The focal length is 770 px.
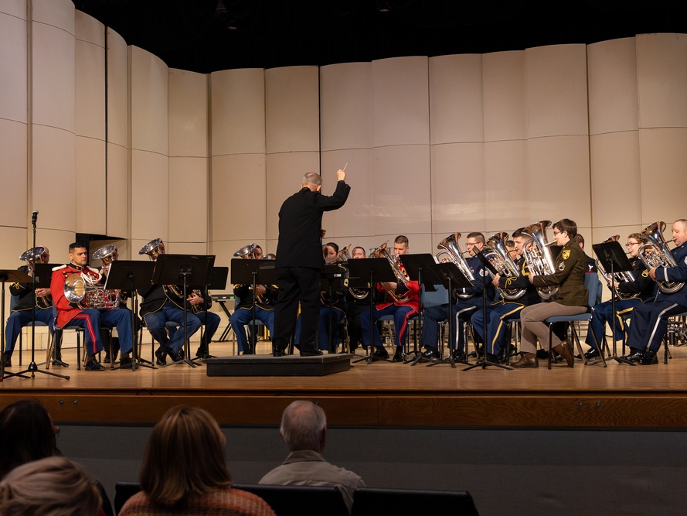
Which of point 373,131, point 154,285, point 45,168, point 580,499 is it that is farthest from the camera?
point 373,131

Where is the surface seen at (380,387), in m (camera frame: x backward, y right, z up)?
(-4.98, 0.24, -0.84)

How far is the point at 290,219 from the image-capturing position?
248 inches

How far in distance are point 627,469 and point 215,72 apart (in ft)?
33.7

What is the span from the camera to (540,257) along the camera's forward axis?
6.81 m

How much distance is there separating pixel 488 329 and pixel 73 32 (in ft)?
24.4

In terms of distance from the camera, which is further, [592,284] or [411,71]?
[411,71]

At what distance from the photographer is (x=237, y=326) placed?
8.38 metres

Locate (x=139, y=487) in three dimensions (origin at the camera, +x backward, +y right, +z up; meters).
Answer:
(-2.54, -0.67, -0.76)

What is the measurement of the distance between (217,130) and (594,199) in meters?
6.19

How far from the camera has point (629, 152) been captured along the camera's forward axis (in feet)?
37.6

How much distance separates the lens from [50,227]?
10416 mm

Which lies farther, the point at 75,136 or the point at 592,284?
the point at 75,136

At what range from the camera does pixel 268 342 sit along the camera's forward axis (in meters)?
11.7

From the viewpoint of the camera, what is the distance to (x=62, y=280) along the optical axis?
7005 mm

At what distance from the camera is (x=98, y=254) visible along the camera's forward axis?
23.1ft

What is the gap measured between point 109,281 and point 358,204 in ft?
20.9

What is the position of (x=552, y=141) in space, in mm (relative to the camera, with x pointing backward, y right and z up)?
(-11725, 3186, 1770)

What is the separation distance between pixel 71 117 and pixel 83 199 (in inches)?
45.3

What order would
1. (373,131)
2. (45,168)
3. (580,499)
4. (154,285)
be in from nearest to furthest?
(580,499) → (154,285) → (45,168) → (373,131)

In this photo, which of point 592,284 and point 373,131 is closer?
point 592,284

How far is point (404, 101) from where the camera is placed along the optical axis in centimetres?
1219

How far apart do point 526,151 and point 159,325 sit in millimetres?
6779
